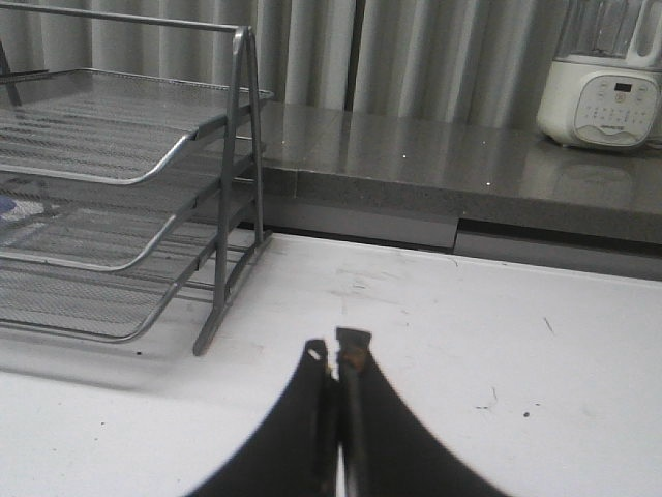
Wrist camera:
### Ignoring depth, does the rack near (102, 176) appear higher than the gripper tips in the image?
yes

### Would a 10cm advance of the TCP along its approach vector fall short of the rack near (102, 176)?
yes

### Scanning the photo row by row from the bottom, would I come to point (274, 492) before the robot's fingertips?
yes

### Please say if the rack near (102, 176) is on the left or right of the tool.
left

